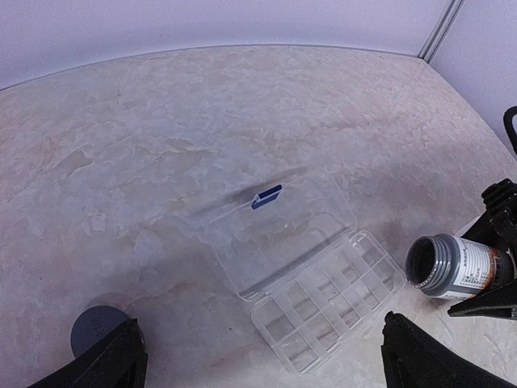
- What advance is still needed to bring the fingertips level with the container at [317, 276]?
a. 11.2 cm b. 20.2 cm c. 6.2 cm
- a. 11.2 cm
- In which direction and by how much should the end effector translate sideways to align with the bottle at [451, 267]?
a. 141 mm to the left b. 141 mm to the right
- b. 141 mm to the right
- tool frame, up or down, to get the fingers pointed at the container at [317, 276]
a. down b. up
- a. down
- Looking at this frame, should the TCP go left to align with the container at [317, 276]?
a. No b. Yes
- a. No
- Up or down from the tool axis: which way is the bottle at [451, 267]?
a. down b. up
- a. down
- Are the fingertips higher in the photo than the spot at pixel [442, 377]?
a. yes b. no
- a. yes
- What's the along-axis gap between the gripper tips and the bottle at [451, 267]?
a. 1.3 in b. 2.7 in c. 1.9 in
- b. 2.7 in
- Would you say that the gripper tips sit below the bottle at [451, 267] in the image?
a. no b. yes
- b. yes
